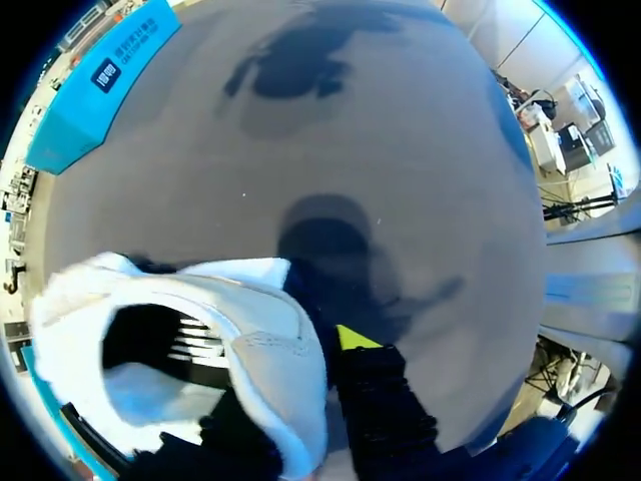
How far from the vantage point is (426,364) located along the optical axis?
0.146m

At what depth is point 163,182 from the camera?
15.9cm

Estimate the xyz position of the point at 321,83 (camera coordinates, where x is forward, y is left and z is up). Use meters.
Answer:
(0.167, -0.002, 0.163)

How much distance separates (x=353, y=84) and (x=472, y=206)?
0.548 ft

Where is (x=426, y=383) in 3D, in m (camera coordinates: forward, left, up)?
(0.144, -0.098, -0.125)

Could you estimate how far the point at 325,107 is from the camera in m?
0.164

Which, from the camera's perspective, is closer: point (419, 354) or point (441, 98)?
point (419, 354)

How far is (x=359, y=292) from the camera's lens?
15.2cm

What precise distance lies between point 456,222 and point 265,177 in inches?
6.50

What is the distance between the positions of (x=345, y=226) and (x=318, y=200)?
0.028 m

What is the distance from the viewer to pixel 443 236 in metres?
0.155

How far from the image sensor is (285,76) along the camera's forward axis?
0.553ft

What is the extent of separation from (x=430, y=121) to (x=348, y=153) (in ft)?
0.330

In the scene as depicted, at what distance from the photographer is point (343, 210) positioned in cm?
15.6

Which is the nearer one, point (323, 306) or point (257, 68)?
point (323, 306)

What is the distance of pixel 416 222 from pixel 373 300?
70 mm

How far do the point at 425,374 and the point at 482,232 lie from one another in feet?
0.458

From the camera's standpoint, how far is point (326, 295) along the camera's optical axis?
151 mm

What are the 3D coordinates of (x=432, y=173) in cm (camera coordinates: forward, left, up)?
(15.9, -10.0, 6.3)

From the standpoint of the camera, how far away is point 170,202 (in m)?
0.157
